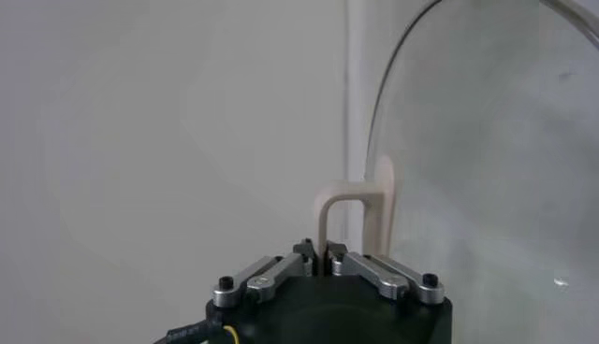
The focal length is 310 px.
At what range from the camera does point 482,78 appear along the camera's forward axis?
20.6 centimetres

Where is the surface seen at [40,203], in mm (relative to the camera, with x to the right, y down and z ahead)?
(-458, 50, 532)

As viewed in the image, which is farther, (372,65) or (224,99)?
(224,99)

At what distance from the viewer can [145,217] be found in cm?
55.7

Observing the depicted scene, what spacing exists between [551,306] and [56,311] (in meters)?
0.757

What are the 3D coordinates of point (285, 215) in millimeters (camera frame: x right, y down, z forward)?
(-31, 77, 584)

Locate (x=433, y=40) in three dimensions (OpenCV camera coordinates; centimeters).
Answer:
(11.8, -12.1, 27.4)

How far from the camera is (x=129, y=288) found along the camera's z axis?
23.01 inches

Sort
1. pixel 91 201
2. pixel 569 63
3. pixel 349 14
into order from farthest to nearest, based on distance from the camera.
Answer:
1. pixel 91 201
2. pixel 349 14
3. pixel 569 63

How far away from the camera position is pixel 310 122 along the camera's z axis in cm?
55.1

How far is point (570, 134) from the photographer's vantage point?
0.148 m

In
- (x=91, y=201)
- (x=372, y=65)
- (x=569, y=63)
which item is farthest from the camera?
(x=91, y=201)

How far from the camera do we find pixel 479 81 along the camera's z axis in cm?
20.8

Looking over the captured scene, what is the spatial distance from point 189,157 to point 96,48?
22.2 cm

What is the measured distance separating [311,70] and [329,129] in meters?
0.107

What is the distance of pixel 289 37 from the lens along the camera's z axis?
0.516 meters

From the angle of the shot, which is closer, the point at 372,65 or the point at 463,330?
the point at 463,330

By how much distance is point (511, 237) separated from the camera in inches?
7.31

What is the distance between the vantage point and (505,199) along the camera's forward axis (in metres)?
0.189

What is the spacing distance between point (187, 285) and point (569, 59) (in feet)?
2.070

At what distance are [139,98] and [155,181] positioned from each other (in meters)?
0.144

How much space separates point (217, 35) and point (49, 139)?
1.089 feet

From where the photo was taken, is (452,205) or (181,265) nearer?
(452,205)
